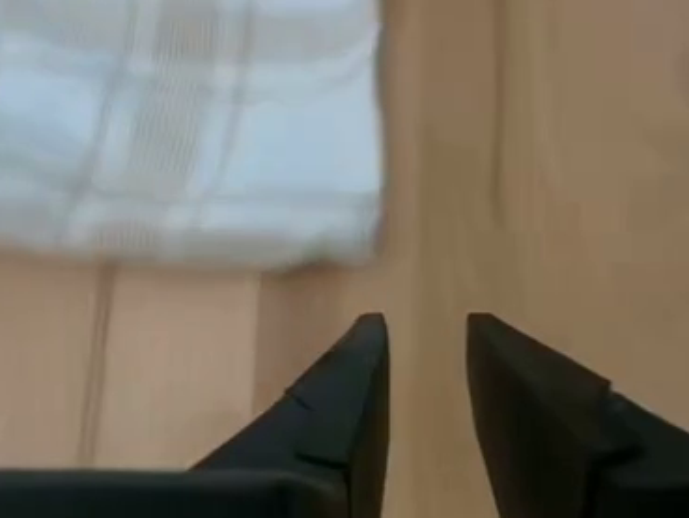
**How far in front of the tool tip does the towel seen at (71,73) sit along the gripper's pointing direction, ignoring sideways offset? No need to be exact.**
about 9 centimeters

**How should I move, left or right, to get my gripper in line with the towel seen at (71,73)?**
left

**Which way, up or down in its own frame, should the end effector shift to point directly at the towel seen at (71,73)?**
up

